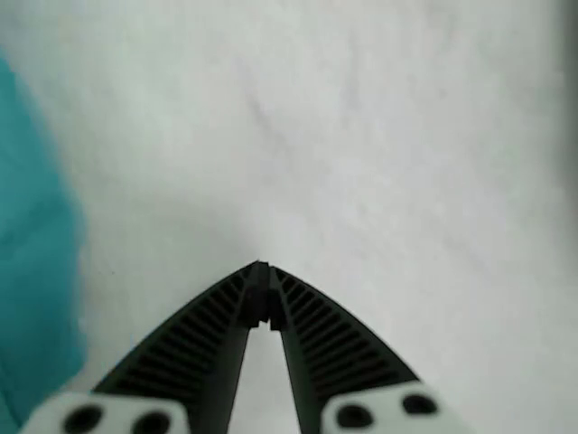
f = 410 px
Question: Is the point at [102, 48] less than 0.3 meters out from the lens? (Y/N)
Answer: Y.

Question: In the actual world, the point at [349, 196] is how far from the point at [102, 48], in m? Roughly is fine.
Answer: About 0.09 meters.

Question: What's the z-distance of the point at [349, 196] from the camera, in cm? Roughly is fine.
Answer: About 13 centimeters.

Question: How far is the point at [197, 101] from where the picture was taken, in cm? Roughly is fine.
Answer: About 13 centimeters.

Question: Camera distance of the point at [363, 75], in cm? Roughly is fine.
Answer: About 13 centimeters.

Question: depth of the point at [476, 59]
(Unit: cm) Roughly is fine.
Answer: About 12 centimeters.

